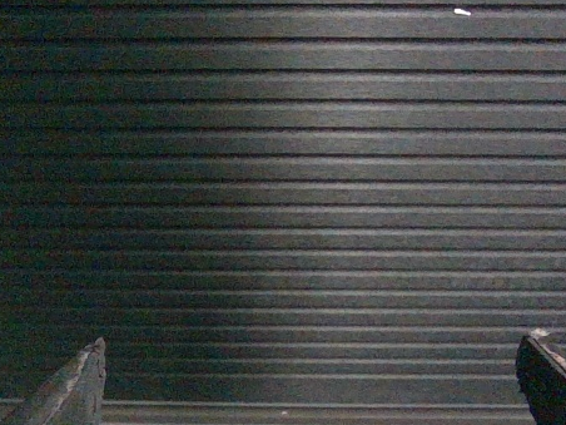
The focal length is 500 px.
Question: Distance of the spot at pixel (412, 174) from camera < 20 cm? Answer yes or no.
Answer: no

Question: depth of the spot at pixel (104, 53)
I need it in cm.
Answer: 36.0 cm

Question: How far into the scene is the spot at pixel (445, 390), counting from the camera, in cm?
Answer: 51.2 cm

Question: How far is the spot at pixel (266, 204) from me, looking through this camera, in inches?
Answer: 16.5 in

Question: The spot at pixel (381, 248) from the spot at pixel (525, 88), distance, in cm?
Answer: 16.5 cm

